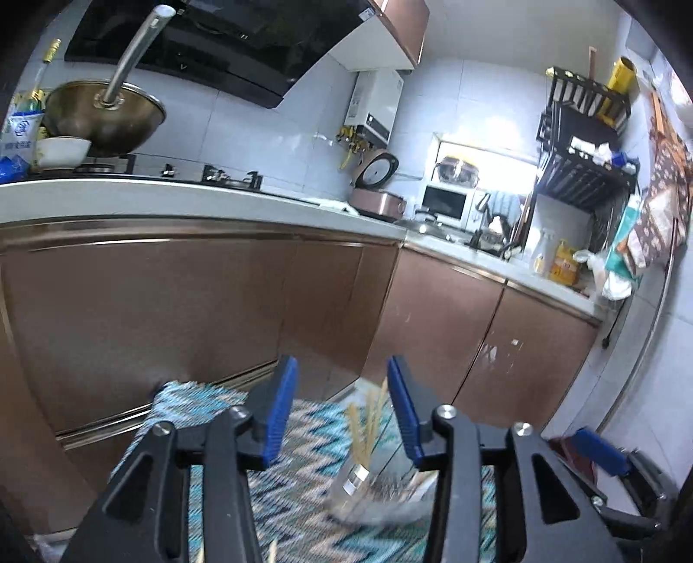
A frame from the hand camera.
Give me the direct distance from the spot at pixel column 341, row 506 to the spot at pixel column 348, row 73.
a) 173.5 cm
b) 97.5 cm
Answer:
a
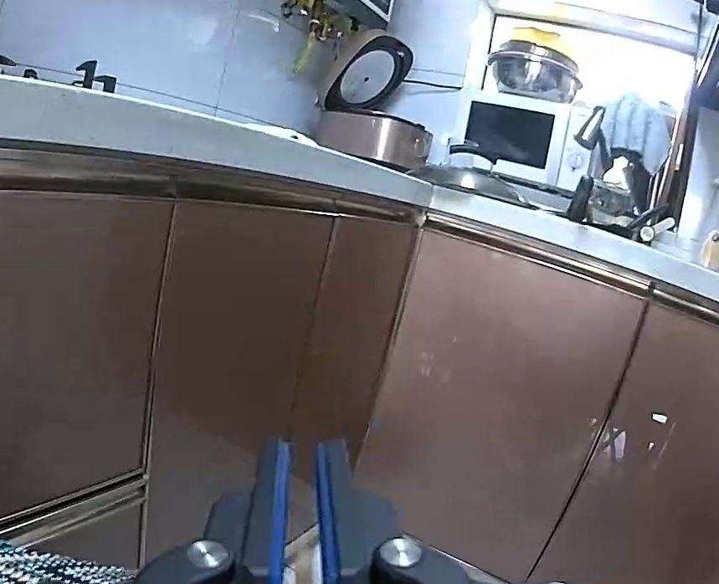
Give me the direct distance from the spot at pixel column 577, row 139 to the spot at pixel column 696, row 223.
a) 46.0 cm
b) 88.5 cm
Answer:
a
